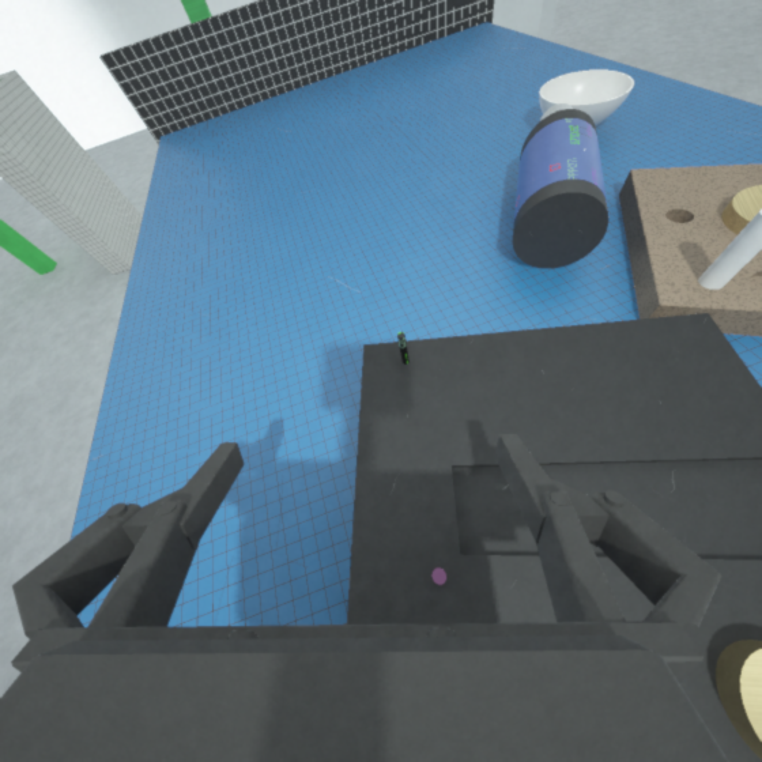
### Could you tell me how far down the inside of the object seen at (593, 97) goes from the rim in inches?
1.3 inches

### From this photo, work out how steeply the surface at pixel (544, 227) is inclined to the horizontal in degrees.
90 degrees

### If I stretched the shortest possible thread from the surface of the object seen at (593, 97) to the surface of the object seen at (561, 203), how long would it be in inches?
0.7 inches

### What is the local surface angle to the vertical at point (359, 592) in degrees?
90 degrees

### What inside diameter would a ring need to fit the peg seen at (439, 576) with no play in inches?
0.2 inches

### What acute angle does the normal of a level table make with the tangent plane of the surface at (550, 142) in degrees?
66 degrees

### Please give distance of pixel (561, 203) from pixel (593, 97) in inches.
10.1 inches

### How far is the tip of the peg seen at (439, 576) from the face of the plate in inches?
0.3 inches

